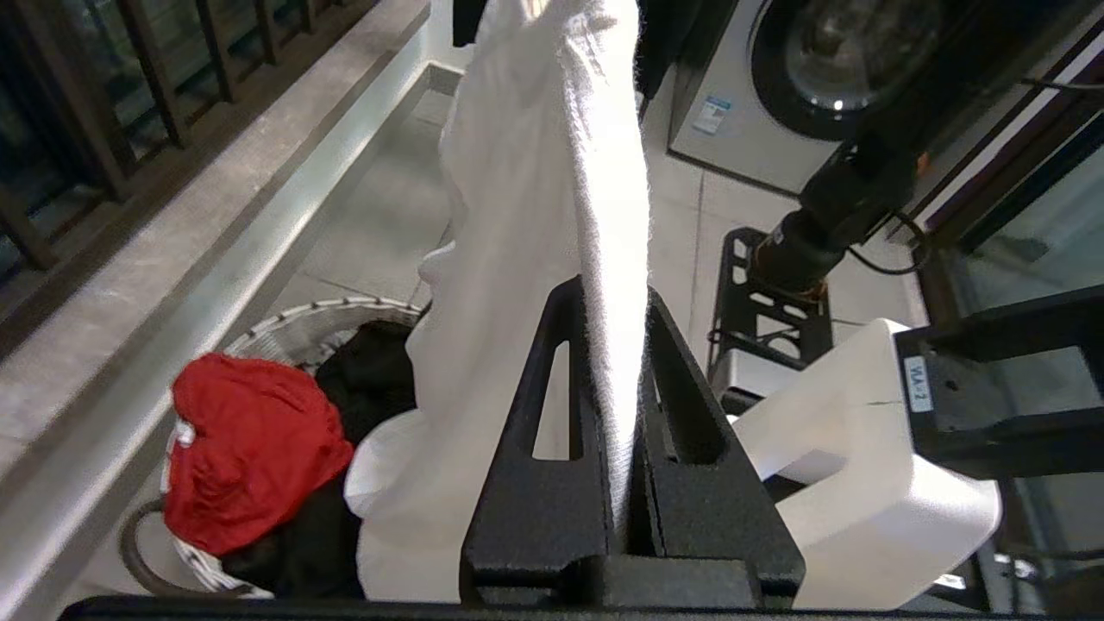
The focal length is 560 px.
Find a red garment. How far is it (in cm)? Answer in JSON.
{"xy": [270, 449], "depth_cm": 56.2}
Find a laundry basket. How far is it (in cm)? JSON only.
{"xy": [285, 337], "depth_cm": 69.8}
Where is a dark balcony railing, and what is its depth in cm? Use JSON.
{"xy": [140, 78], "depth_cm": 75.9}
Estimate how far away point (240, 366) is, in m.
0.59
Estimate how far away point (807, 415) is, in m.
0.44
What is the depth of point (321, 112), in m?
1.03
